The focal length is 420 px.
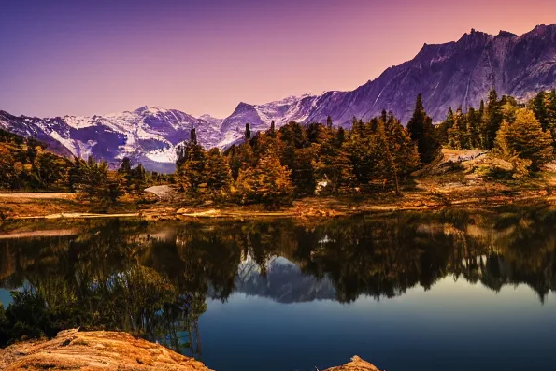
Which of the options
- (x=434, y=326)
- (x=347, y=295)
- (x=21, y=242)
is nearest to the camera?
(x=434, y=326)

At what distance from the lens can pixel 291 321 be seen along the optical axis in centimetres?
2639

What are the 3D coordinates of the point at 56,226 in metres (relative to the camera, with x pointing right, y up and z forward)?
(-40.27, -7.58, 76.66)

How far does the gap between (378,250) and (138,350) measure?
32.4m

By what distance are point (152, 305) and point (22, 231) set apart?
56.6 metres

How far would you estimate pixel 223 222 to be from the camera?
76868 millimetres

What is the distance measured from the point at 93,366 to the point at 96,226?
70.3 meters

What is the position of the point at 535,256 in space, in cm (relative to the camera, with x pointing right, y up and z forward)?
(2255, -627, 3707)

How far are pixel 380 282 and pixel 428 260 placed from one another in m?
8.58

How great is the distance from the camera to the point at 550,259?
35541 millimetres

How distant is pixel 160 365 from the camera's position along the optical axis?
14.0 meters

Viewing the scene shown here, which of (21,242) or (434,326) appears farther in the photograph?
(21,242)

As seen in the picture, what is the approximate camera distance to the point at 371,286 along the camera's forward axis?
3218 centimetres

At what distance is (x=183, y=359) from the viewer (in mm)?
17232

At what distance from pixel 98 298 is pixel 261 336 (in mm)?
10580

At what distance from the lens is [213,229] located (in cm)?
6846

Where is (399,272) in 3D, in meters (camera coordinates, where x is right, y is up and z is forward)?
(10.20, -7.35, 35.45)

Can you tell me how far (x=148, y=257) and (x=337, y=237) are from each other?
23.6m

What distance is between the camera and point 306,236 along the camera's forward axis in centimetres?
5747

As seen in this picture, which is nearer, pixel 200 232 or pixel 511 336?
pixel 511 336

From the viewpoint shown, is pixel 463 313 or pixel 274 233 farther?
pixel 274 233

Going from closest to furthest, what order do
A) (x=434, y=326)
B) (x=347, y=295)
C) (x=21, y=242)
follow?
(x=434, y=326) < (x=347, y=295) < (x=21, y=242)

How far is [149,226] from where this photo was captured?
7536 cm
